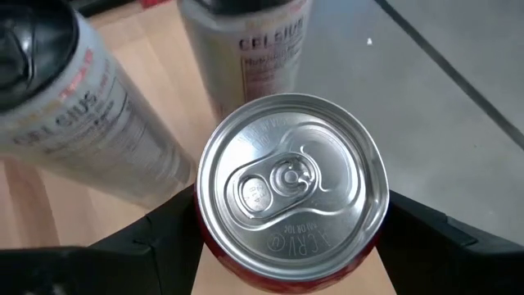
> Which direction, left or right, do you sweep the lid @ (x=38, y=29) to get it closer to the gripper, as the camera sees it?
right
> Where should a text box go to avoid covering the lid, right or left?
right
